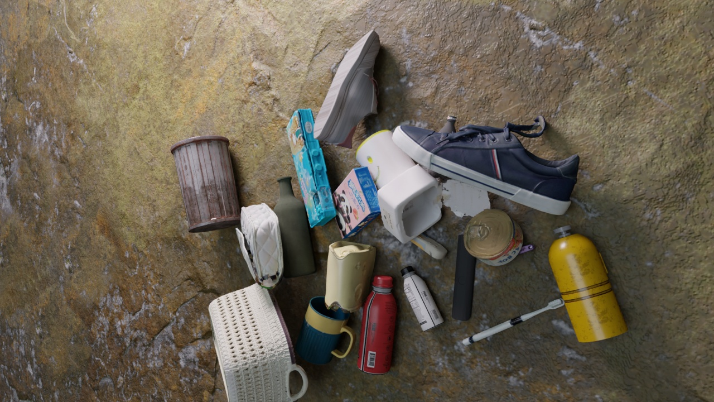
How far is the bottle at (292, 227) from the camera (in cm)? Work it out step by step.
Edge pixels: (285, 177), (301, 275)
Real span ≈ 20.7 cm
Apparent span = √((301 - 285)² + (275 - 177)²) = 99 px
Focal length ≈ 510 px
Distance from the camera = focal length × real span / apparent span = 510 × 20.7 / 99 = 106.6 cm
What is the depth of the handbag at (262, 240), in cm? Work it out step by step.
Edge pixels: (254, 204), (268, 289)
Real span ≈ 17.4 cm
Apparent span = √((268 - 254)² + (289 - 204)²) = 86 px
Distance from the camera = focal length × real span / apparent span = 510 × 17.4 / 86 = 103.2 cm
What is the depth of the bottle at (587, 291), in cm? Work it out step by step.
Edge pixels: (564, 226), (604, 339)
Real span ≈ 17.7 cm
Apparent span = √((604 - 564)² + (339 - 226)²) = 120 px
Distance from the camera = focal length × real span / apparent span = 510 × 17.7 / 120 = 75.2 cm
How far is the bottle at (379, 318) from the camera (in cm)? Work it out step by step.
Edge pixels: (384, 275), (373, 374)
Real span ≈ 18.5 cm
Apparent span = √((384 - 373)² + (374 - 275)²) = 100 px
Distance from the camera = focal length × real span / apparent span = 510 × 18.5 / 100 = 94.3 cm
